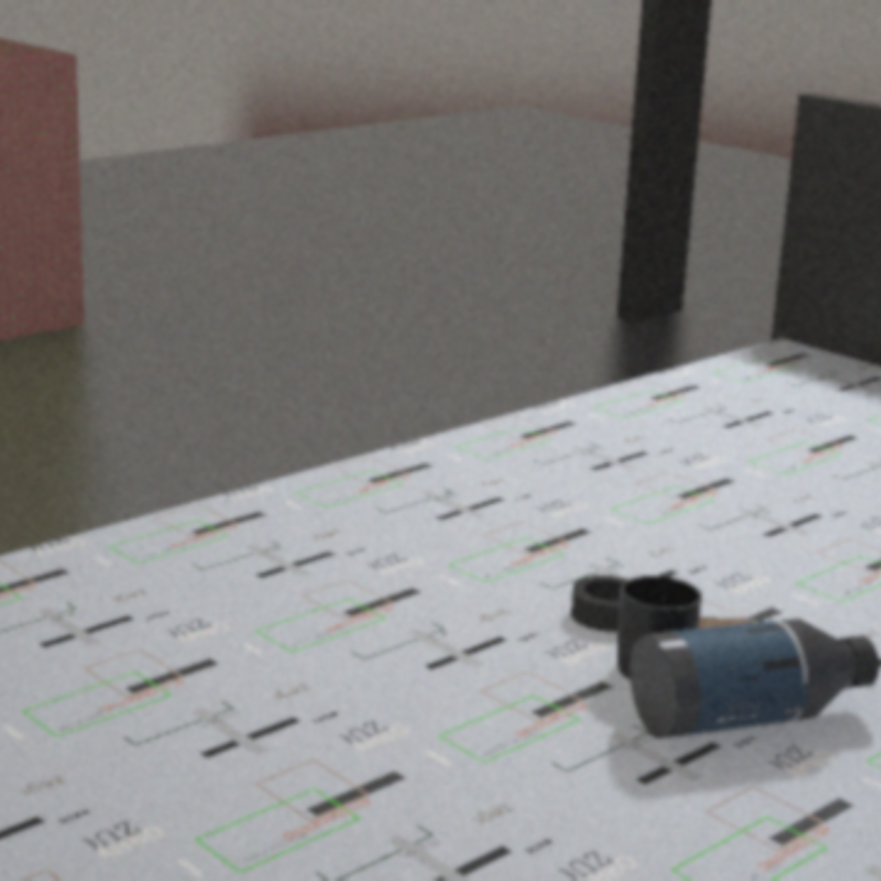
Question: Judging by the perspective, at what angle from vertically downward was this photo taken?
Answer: Around 70 degrees.

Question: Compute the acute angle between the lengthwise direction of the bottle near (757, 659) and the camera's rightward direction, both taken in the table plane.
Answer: Around 19 degrees.

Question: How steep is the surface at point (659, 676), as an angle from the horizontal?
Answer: Around 89 degrees.

